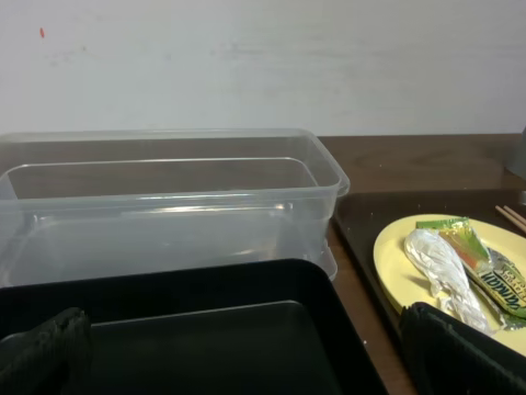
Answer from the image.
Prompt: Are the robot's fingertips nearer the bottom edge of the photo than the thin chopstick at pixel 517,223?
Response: yes

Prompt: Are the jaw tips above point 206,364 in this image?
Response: yes

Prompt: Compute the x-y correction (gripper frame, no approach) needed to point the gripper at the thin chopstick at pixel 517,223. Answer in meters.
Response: right: 0.316 and down: 0.133

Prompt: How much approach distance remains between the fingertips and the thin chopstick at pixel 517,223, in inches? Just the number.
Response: 11.1

